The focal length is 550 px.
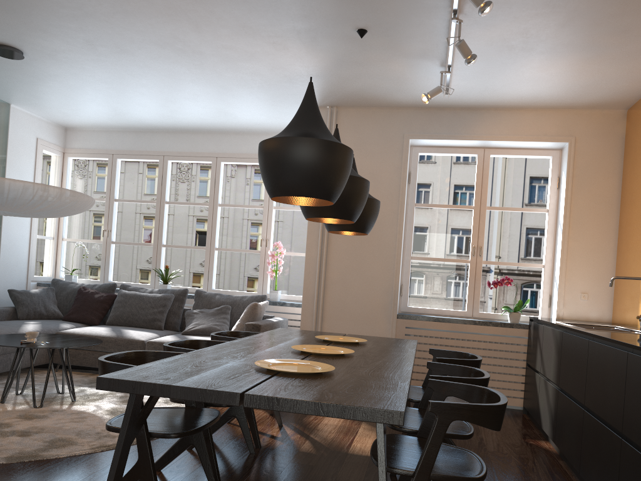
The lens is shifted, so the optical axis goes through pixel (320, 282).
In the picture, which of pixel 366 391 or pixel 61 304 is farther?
pixel 61 304

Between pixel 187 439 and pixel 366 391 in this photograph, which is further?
pixel 187 439

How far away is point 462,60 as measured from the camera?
13.5 feet

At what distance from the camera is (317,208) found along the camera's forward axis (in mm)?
2935

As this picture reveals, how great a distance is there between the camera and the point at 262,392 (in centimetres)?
190

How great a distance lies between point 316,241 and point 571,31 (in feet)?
9.19

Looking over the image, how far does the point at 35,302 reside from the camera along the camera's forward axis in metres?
5.99

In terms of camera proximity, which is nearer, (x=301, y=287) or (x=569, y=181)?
(x=569, y=181)

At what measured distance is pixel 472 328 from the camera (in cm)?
516

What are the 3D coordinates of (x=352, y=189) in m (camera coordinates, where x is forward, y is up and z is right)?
(2.91, 0.49, 0.17)

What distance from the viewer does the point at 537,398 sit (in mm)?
4469

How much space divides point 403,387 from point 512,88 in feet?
11.2

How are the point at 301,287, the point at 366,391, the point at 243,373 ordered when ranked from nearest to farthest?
the point at 366,391, the point at 243,373, the point at 301,287

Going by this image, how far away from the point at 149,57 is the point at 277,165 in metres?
2.91

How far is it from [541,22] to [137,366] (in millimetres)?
3152

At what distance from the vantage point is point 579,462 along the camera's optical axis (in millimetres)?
3194

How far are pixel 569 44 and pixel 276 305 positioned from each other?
12.4 ft

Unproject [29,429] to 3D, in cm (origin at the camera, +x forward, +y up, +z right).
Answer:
(348, -93, -183)

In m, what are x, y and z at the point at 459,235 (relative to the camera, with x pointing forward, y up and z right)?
(54.60, 4.57, 13.68)

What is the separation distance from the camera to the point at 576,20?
341 cm

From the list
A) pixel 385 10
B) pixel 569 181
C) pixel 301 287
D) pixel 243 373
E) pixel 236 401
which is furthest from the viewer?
pixel 301 287

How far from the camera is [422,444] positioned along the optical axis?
238cm

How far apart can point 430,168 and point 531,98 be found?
52824 millimetres
